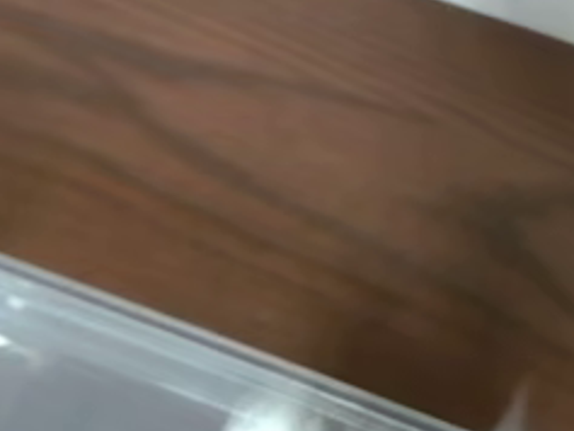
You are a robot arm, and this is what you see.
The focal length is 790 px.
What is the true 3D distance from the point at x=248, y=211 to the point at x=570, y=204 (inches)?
5.7 in
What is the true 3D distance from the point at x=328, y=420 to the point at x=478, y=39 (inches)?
7.9 in
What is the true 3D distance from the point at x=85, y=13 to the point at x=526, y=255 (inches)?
9.6 in
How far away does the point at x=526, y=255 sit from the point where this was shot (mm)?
336 mm
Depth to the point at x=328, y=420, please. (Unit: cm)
29.6 cm
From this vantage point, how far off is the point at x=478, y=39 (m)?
0.383 m
